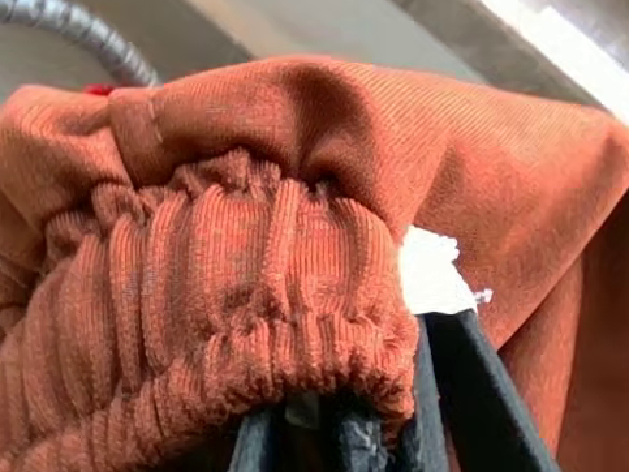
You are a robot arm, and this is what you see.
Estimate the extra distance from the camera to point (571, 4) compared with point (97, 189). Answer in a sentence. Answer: The extra depth of point (571, 4) over point (97, 189) is 345 millimetres.
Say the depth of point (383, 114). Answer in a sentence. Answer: The picture puts point (383, 114) at a depth of 111 millimetres.
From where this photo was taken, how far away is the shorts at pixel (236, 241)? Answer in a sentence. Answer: Measured from the camera, the shorts at pixel (236, 241) are 100 millimetres away.
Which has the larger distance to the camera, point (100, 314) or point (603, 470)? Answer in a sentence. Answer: Comparing point (603, 470) and point (100, 314), the more distant object is point (603, 470).
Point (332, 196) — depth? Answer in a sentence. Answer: Point (332, 196) is at a depth of 108 millimetres.
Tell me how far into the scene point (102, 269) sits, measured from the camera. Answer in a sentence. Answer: Looking through the camera, point (102, 269) is about 105 millimetres away.
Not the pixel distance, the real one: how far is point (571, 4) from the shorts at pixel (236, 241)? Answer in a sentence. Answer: In the real scene, point (571, 4) and the shorts at pixel (236, 241) are separated by 403 millimetres, point to point.
